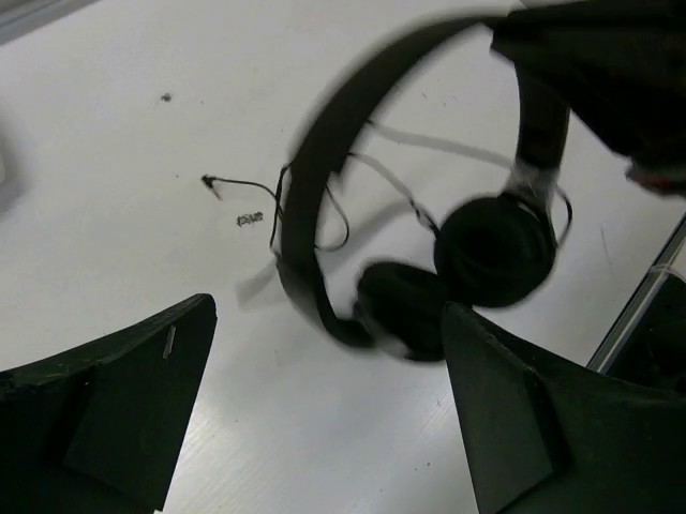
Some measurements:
[request] Ignoring left-right and up-down, how far ahead of the fingers along the approach axis is the headphones?
[reply] The forward offset of the headphones from the gripper's fingertips along the approach axis is 7.6 centimetres.
[request] How far left or right should I steer the arm to line up with the headphones?
[reply] Centering the tool tip on the headphones calls for a sideways translation of 9.2 centimetres right.
